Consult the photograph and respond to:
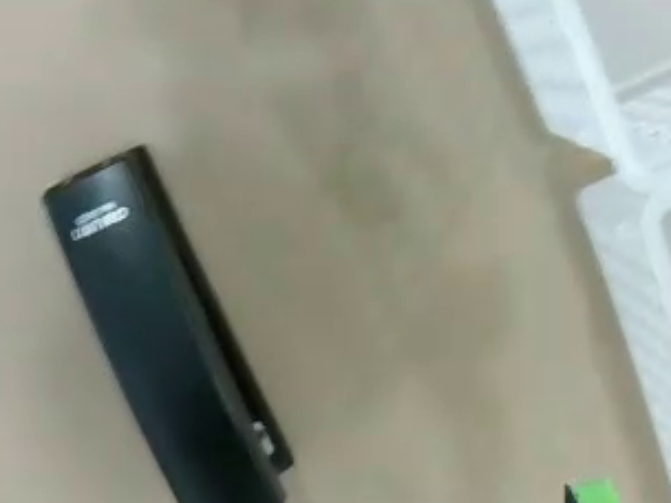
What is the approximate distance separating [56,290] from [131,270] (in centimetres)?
5.5

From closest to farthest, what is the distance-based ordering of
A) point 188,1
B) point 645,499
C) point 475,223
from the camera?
point 188,1 < point 475,223 < point 645,499

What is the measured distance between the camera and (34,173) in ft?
0.81

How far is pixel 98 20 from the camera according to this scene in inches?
9.47

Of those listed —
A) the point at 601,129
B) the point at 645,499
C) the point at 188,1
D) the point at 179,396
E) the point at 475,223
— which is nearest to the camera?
the point at 601,129

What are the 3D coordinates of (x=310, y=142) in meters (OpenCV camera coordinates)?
(-0.008, -0.035, 0.255)

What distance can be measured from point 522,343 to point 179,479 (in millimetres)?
128

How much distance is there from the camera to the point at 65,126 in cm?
24.5

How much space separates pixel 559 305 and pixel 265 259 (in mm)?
103

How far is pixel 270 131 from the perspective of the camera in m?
0.25

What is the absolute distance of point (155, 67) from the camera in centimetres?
24.5

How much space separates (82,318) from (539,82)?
0.547 feet

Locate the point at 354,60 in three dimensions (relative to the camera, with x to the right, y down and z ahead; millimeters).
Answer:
(6, -61, 252)

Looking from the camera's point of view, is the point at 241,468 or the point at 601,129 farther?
the point at 241,468

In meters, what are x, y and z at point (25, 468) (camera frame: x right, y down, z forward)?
(-0.111, 0.076, 0.264)

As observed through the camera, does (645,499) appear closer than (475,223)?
No

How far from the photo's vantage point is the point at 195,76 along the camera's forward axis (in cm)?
24.7

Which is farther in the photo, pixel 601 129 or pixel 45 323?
pixel 45 323

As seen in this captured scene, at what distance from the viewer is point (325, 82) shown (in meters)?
0.25

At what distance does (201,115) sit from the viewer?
0.819ft

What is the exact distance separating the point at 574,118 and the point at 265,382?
13.3 centimetres

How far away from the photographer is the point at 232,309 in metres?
0.26

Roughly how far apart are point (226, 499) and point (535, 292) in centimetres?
12.7
